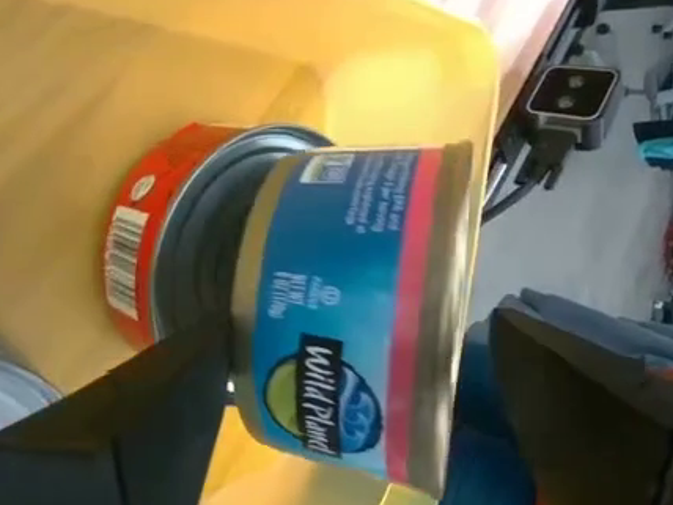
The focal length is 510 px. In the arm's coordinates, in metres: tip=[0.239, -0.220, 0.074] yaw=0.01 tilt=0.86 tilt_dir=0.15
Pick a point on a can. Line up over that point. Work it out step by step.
Can: at (351, 287)
Where the gripper would land: (368, 331)
Error right in the image ≈ -0.010 m
Error up in the image ≈ 0.013 m
Image right, in the arm's axes = (cos(yaw), sin(yaw)) = (cos(0.01), sin(0.01)) = (1.000, 0.010)
Image up, in the arm's axes = (-sin(yaw), cos(yaw)) = (-0.010, 1.000)
Move = error right × image right + error up × image up = -0.010 × (1.000, 0.010) + 0.013 × (-0.010, 1.000) = (-0.010, 0.013) m
New position = tip + move = (0.239, -0.220) + (-0.010, 0.013) = (0.229, -0.207) m
Length of the move = √((-0.010)² + 0.013²) = 0.016 m
Lined up already (within 0.02 m)? 0.016 < 0.02, so yes
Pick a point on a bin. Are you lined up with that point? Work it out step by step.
Bin: at (11, 65)
Where the gripper would land: (368, 331)
Error right in the image ≈ -0.035 m
Error up in the image ≈ 0.057 m
Image right, in the arm's axes = (cos(yaw), sin(yaw)) = (cos(0.01), sin(0.01)) = (1.000, 0.010)
Image up, in the arm's axes = (-sin(yaw), cos(yaw)) = (-0.010, 1.000)
Move = error right × image right + error up × image up = -0.035 × (1.000, 0.010) + 0.057 × (-0.010, 1.000) = (-0.036, 0.057) m
New position = tip + move = (0.239, -0.220) + (-0.036, 0.057) = (0.203, -0.163) m
Length of the move = √((-0.036)² + 0.057²) = 0.067 m
Lined up (within 0.02 m)? 0.067 ≥ 0.02, so no
